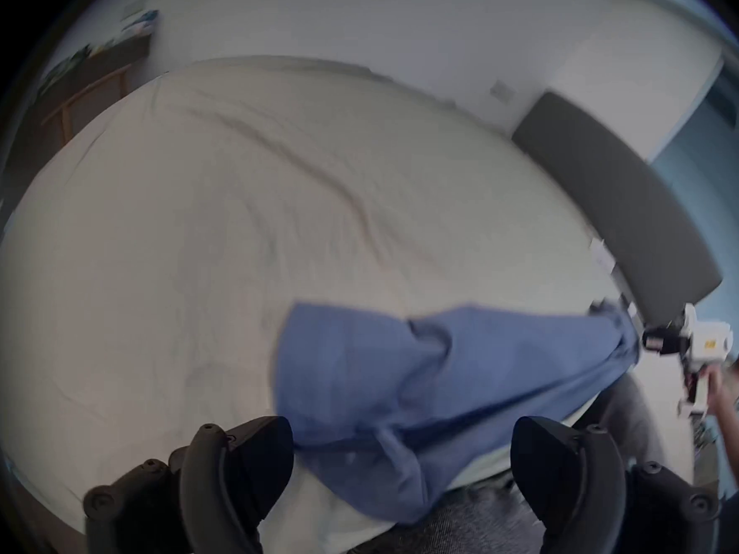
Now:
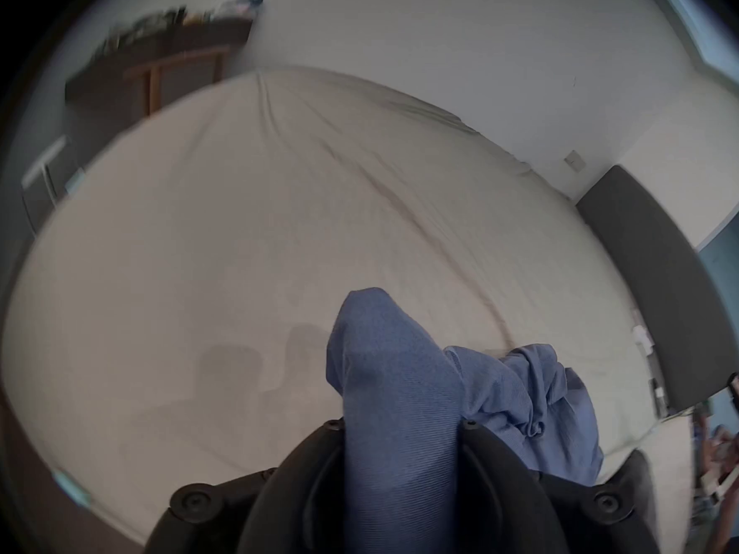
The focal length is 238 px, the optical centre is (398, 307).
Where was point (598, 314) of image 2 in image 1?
[542, 218]
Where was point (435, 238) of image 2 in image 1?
[292, 146]
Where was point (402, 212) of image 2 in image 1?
[258, 134]
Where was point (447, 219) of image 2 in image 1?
[316, 132]
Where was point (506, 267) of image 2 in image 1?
[393, 163]
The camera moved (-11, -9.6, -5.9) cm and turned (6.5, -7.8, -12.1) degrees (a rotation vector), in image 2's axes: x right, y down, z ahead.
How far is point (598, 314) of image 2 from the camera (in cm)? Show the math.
Match in image 1: (542, 218)
Lens distortion: too large to triangulate
Estimated depth ~ 49.7 cm
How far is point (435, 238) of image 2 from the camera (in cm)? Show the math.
Match in image 1: (292, 146)
Lens distortion: too large to triangulate
Estimated depth ~ 33.2 cm
